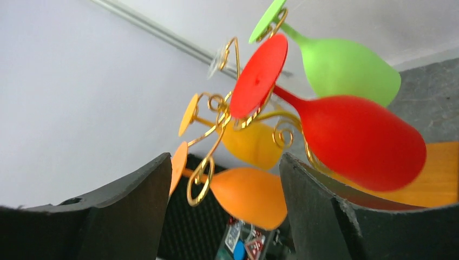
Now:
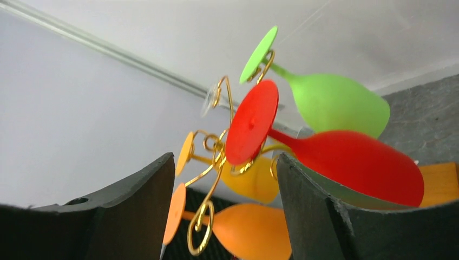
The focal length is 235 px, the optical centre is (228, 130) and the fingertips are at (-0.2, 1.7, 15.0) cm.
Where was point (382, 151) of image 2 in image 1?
[390, 121]
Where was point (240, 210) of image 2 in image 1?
[240, 173]
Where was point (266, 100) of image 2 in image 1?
[274, 55]
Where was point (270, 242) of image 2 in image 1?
[267, 205]
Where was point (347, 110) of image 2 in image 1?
[357, 78]
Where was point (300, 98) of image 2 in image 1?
[309, 63]
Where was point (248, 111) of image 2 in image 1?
[255, 67]
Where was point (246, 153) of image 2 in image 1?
[250, 107]
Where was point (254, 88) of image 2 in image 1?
[264, 43]
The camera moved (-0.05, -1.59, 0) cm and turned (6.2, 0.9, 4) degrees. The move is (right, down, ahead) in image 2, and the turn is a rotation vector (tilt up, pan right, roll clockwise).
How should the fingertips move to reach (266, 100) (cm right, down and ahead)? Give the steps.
In image 1: (274, 55)
Lens distortion: small
With the camera's turn undone = (274, 55) rotated by (-6.2, -0.9, -4) degrees = (265, 80)
Shift in y = 80 - 100 = -20 px
Pixels from centre = 80 - 130 = -50 px
Depth = (focal length × move down - pixels from centre × move ahead) / shift = (235 × (-1.59) - (-50) × 0) / (-20) = (-373.65 - 0) / (-20) = -373.65 / (-20) = 18.7 cm
Right of the camera = (x - centre x) × depth / focal length = (266 - 228) × 18.7 / 235 = 3.0 cm
Down from the camera = (y - centre y) × depth / focal length = (100 - 130) × 18.7 / 235 = -2.4 cm
From the fingertips = (right, down, depth) - fingertips = (3.0, -2.4, 18.7) - (-0.2, 1.7, 15.0) = (3.2, -4.1, 3.7) cm
Between the fingers? no
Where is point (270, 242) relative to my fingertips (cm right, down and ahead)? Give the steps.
In image 1: (267, 205)
Lens distortion: small, but the shift is too small to rely on once the turn is undone
Depth ≈ 30.7 cm
Right of the camera ≈ 5.6 cm
Down from the camera ≈ 14.8 cm
From the fingertips = (right, down, depth) - fingertips = (5.6, 14.8, 30.7) - (-0.2, 1.7, 15.0) = (5.8, 13.1, 15.7) cm
Between the fingers? no
